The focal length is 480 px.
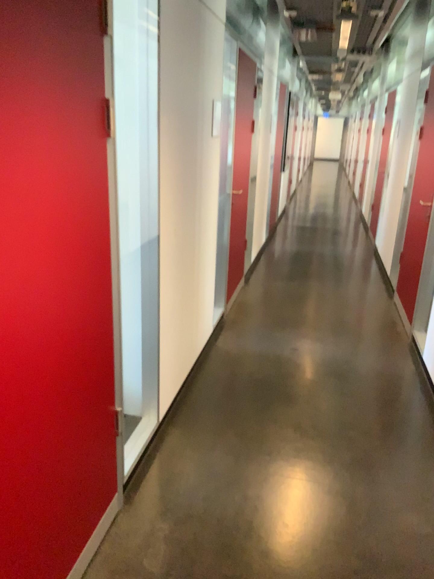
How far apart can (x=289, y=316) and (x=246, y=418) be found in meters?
1.66

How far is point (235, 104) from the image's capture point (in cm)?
368

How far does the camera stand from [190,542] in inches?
74.1

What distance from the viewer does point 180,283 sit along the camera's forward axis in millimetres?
2643

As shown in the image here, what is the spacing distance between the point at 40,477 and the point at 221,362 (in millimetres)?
2067

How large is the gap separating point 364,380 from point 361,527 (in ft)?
4.35

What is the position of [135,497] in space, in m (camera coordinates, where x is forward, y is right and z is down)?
(2.13, -0.35, 0.94)

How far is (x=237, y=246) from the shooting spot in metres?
4.28

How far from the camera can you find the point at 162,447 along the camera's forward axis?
2455 mm

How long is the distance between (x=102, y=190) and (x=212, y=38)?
59.0 inches

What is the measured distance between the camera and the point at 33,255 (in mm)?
1224

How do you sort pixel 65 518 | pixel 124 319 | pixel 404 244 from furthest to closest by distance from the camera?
pixel 404 244
pixel 124 319
pixel 65 518

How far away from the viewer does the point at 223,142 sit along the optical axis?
3615 millimetres

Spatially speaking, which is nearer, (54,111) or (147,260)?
(54,111)

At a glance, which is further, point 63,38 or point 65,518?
point 65,518

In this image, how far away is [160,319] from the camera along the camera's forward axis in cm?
228

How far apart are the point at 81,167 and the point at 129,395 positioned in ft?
3.12

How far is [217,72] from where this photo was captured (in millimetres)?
2705

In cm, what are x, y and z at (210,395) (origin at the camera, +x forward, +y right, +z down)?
(294, -4, 68)

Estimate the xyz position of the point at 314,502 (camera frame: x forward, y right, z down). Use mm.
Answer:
(2137, 433, 966)

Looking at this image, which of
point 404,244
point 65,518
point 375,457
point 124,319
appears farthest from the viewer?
point 404,244

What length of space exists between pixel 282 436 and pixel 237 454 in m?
0.30

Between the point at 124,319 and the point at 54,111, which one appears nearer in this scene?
the point at 54,111
